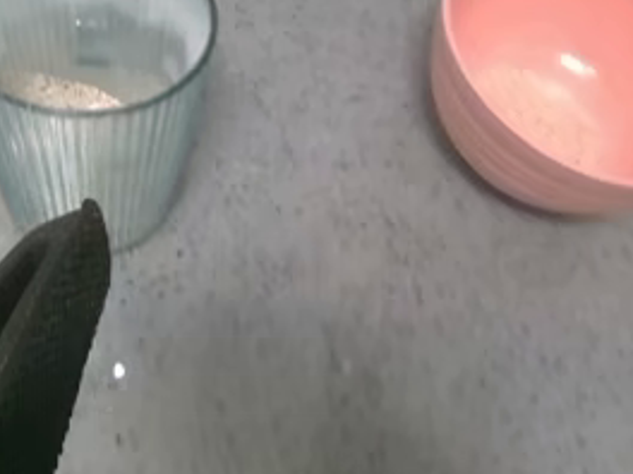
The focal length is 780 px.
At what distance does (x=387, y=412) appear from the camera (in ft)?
1.040

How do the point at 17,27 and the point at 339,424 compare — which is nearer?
the point at 17,27

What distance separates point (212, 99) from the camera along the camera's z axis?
1.223ft

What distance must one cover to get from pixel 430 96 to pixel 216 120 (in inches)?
4.45

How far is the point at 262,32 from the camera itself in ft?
1.311

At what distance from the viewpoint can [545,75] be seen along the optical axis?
1.339 ft

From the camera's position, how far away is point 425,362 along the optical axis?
33.2cm

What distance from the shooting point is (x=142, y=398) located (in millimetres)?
298

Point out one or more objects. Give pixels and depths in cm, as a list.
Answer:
- cup [75, 68]: 31.8 cm
- bowl [591, 61]: 40.3 cm

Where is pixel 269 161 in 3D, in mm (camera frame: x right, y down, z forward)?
(-21, -34, 364)

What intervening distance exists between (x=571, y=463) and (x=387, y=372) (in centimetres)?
8.8

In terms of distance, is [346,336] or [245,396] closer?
[245,396]

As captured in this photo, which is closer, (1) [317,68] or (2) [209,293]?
(2) [209,293]

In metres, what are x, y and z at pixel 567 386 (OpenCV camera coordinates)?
(0.112, 0.067, 0.342)

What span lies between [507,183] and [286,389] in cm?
13.1

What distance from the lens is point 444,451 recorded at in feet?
1.032

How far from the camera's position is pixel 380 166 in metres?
0.377

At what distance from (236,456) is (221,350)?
0.142 ft
